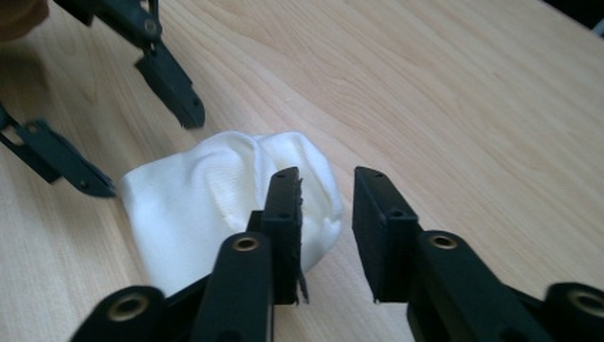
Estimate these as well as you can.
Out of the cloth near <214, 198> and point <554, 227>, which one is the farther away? point <554, 227>
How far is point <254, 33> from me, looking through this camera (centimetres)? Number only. 25
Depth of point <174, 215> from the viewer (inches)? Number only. 5
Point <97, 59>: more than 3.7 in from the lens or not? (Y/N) Y.
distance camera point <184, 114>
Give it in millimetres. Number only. 148
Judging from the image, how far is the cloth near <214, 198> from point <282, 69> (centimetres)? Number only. 15
